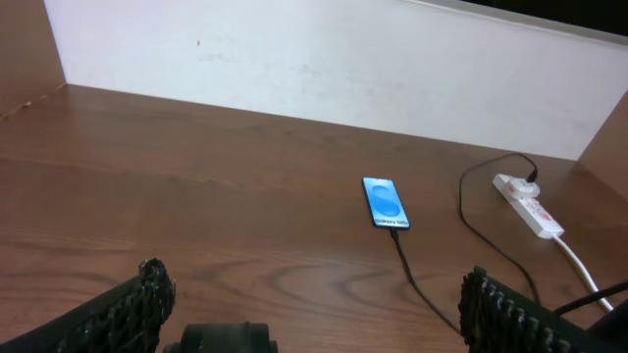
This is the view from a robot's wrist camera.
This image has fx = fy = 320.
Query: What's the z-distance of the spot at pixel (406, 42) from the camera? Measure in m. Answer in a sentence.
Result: Measured from the camera, the spot at pixel (406, 42) is 0.836 metres away.
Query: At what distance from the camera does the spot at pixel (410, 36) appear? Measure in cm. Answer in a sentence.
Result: In this image, the depth of the spot at pixel (410, 36) is roughly 82.8 centimetres.
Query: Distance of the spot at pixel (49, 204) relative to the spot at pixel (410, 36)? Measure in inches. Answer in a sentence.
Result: Going straight from the spot at pixel (410, 36) to the spot at pixel (49, 204) covers 33.7 inches.
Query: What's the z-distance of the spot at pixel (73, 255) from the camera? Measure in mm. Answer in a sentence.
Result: The range from the camera to the spot at pixel (73, 255) is 450 millimetres.
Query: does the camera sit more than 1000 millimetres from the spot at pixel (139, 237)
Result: No
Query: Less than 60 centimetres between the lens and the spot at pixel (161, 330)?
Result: Yes
